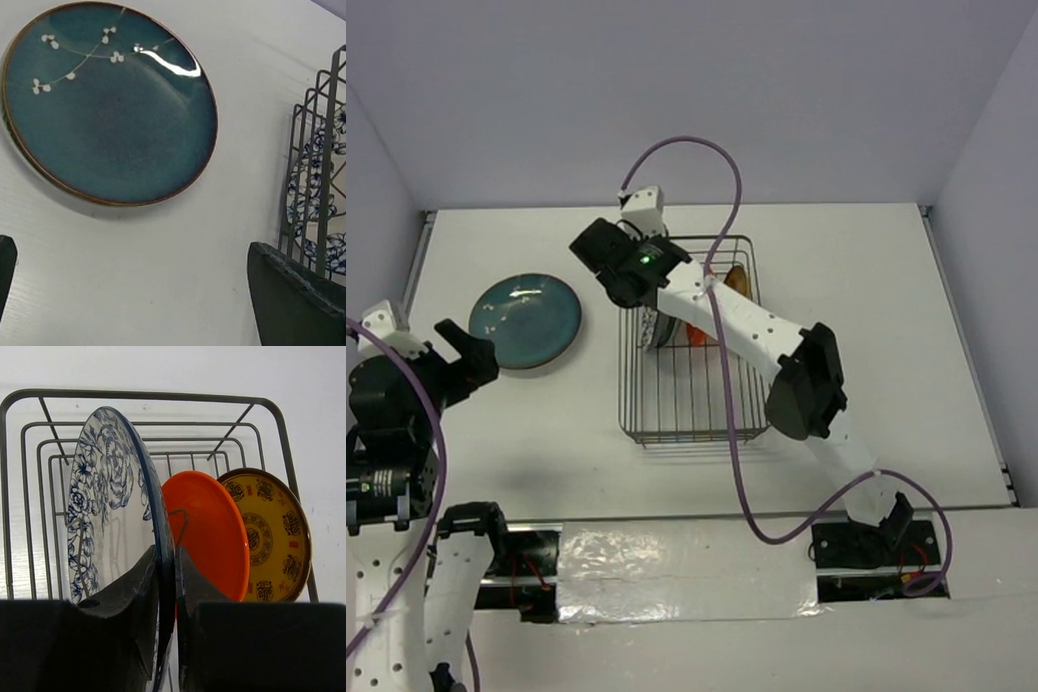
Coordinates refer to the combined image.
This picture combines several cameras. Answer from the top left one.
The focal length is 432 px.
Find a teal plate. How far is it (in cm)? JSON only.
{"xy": [111, 101], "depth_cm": 42.9}
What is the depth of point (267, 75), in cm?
54.3
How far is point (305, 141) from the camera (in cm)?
53.5
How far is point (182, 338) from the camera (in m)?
0.41
